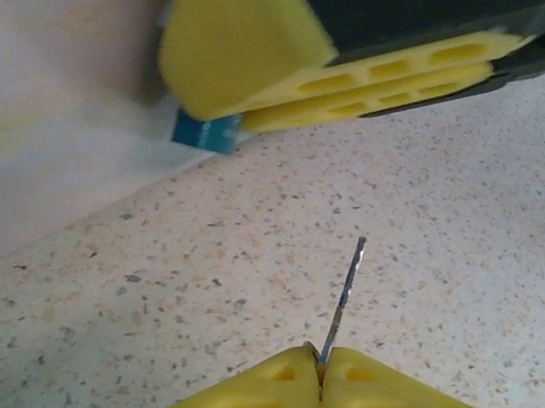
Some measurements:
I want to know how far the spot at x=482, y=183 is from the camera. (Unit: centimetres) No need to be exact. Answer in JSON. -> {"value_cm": 28}
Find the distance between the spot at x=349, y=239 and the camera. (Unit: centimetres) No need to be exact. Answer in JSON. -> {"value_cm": 21}
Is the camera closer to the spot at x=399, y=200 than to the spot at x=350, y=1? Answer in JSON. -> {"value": false}
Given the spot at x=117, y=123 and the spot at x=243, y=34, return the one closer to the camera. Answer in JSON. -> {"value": "spot at x=243, y=34"}
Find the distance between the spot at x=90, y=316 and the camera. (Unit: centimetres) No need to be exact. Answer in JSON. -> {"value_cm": 16}
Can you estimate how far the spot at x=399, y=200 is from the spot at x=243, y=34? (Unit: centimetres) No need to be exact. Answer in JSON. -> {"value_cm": 18}
